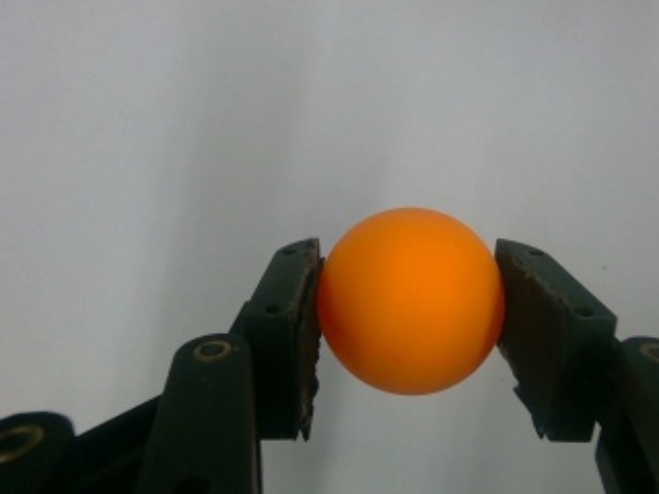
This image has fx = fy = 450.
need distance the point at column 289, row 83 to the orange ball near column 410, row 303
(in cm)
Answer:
~20.1 centimetres.
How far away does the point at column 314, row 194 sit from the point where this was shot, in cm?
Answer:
~24.0 centimetres.
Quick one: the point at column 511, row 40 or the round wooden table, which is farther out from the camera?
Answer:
This photo doesn't show any round wooden table.
